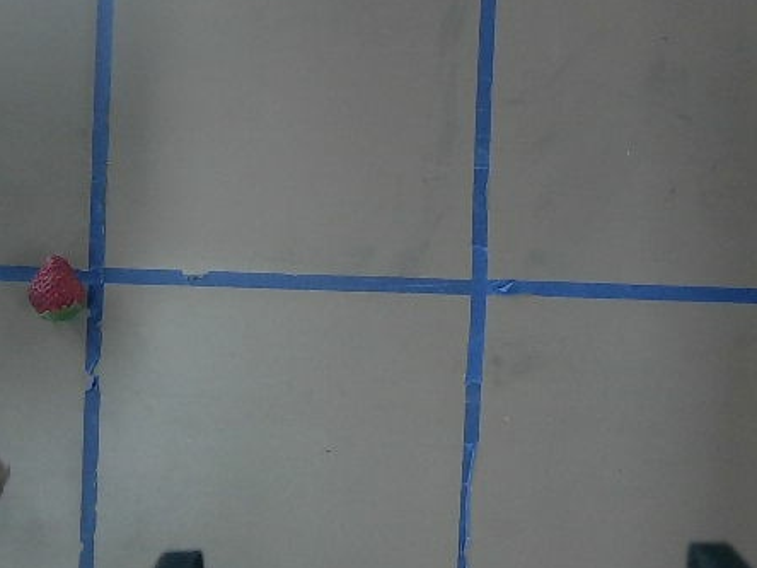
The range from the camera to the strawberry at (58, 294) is 48.0 centimeters.
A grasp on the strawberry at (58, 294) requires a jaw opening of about 3.4 centimeters.
